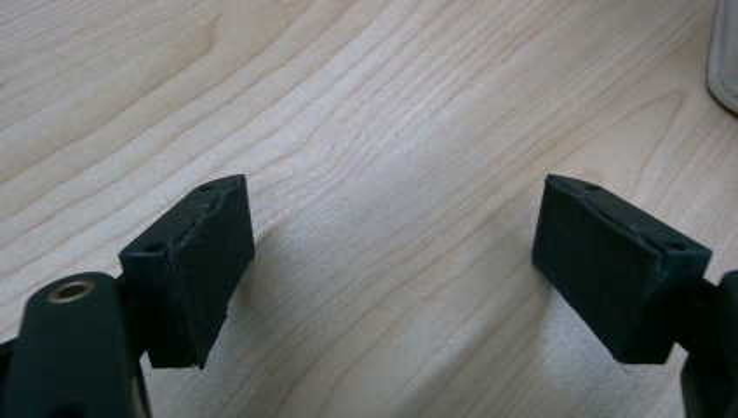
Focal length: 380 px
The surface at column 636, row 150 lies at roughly 11.7 centimeters from the camera.
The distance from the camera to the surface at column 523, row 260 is 10.2 centimeters.
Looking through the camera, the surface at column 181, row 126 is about 11.8 centimeters away.
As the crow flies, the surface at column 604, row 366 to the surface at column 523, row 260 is 3.1 centimeters.
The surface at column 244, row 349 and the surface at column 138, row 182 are 5.9 centimeters apart.
